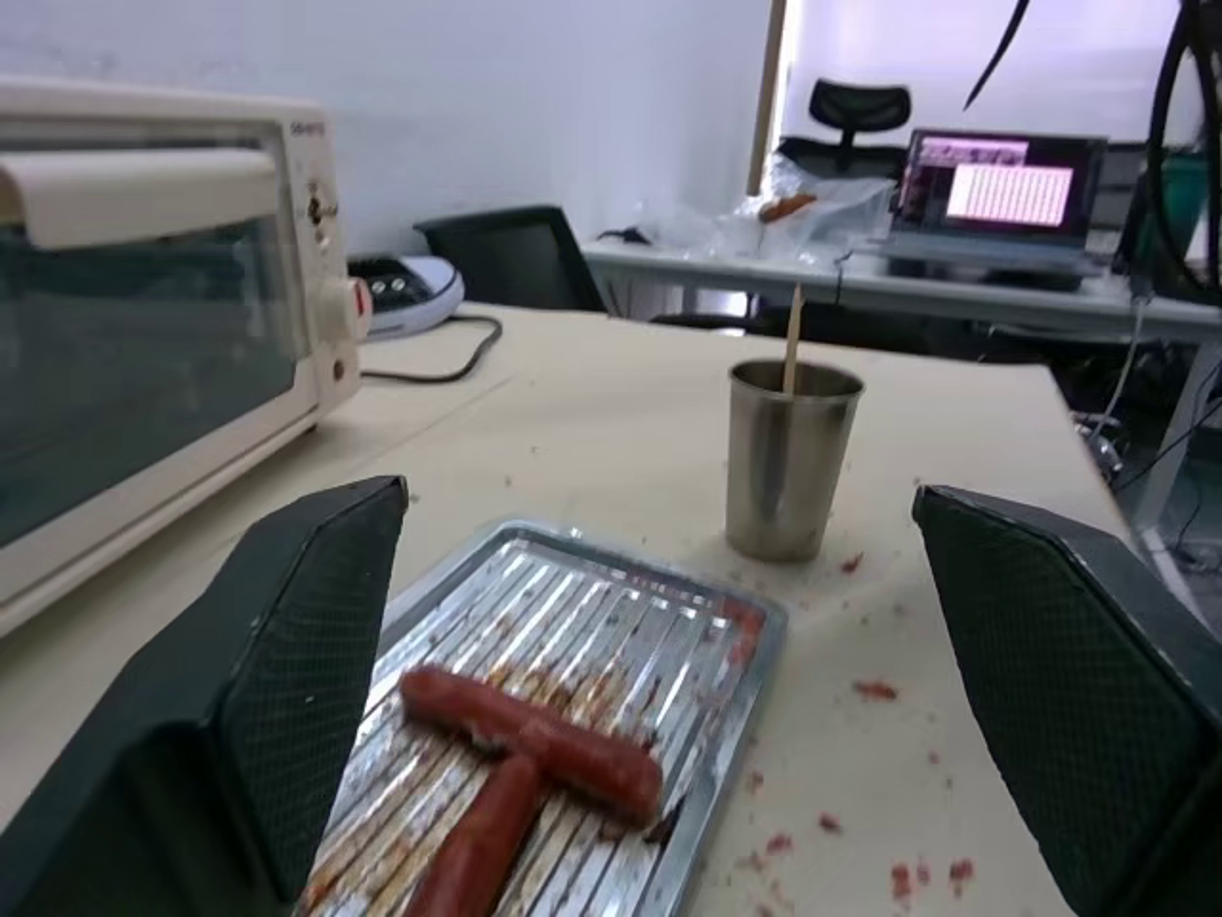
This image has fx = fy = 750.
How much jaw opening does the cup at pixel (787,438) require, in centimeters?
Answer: Roughly 5 cm.
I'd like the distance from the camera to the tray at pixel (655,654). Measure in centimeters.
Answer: Roughly 29 cm.
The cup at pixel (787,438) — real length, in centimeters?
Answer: Roughly 10 cm.
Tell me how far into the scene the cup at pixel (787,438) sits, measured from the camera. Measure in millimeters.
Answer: Roughly 334 mm.
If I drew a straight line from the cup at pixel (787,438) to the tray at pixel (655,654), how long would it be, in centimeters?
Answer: Roughly 11 cm.
